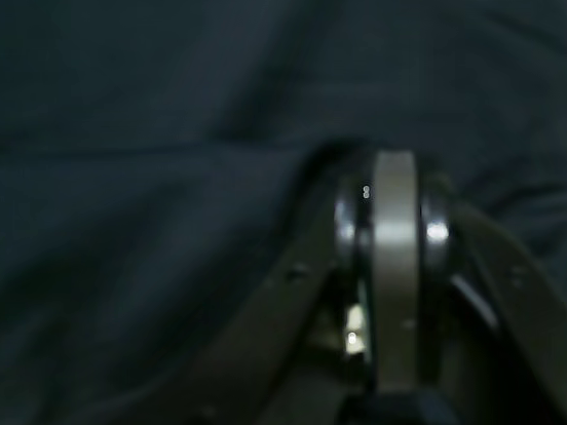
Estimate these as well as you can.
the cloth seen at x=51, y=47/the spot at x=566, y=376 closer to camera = the spot at x=566, y=376
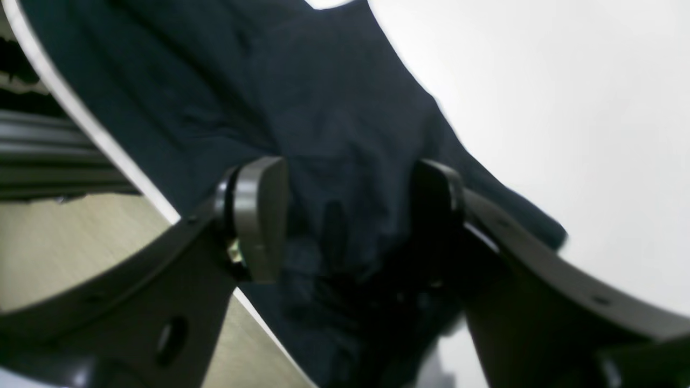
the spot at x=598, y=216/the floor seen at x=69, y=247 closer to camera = the spot at x=598, y=216
